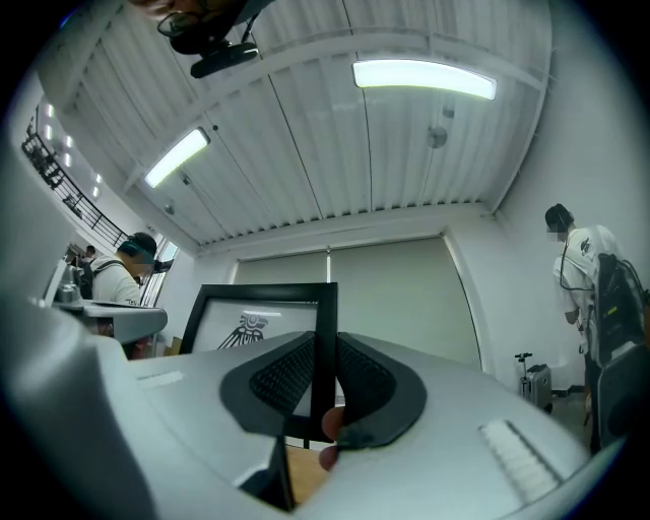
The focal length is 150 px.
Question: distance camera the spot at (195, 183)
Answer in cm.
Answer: I'd say 153.2 cm.

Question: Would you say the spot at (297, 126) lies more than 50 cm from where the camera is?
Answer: Yes.

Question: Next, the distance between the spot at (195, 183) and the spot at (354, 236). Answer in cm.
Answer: Just about 231.8 cm.

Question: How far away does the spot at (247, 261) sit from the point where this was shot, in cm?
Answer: The depth is 259.1 cm.

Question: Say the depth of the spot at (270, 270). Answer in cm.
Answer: About 234.7 cm.

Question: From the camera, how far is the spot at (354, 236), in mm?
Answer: 2106 mm, roughly.

